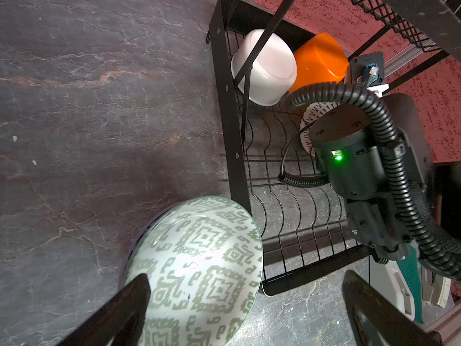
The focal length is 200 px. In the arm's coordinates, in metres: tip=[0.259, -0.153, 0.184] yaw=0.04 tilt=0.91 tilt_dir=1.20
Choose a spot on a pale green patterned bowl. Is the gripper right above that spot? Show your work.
Pale green patterned bowl: at (199, 270)
Spot straight below the gripper: (193, 267)
Offset right in the picture ≈ 0.006 m
Offset up in the picture ≈ -0.002 m
Picture right, in the arm's axes = (cos(yaw), sin(yaw)) = (cos(0.04), sin(0.04)) = (0.999, 0.040)
Picture up, in the arm's axes = (-sin(yaw), cos(yaw)) = (-0.040, 0.999)
Move = offset right × picture right + offset up × picture up = 0.006 × (0.999, 0.040) + (-0.002) × (-0.040, 0.999) = (0.006, -0.002) m
New position = tip + move = (0.259, -0.153) + (0.006, -0.002) = (0.265, -0.155) m
Length of the move = √(0.006² + (-0.002)²) = 0.006 m
Lined up (within 0.02 m)? 0.006 < 0.02, so yes
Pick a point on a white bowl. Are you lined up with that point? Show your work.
White bowl: at (263, 71)
Spot straight below the gripper: (193, 267)
Offset right in the picture ≈ 0.081 m
Offset up in the picture ≈ 0.245 m
Picture right, in the arm's axes = (cos(yaw), sin(yaw)) = (cos(0.04), sin(0.04)) = (0.999, 0.040)
Picture up, in the arm's axes = (-sin(yaw), cos(yaw)) = (-0.040, 0.999)
Move = offset right × picture right + offset up × picture up = 0.081 × (0.999, 0.040) + 0.245 × (-0.040, 0.999) = (0.071, 0.248) m
New position = tip + move = (0.259, -0.153) + (0.071, 0.248) = (0.330, 0.095) m
Length of the move = √(0.071² + 0.248²) = 0.258 m
Lined up (within 0.02 m)? 0.258 ≥ 0.02, so no
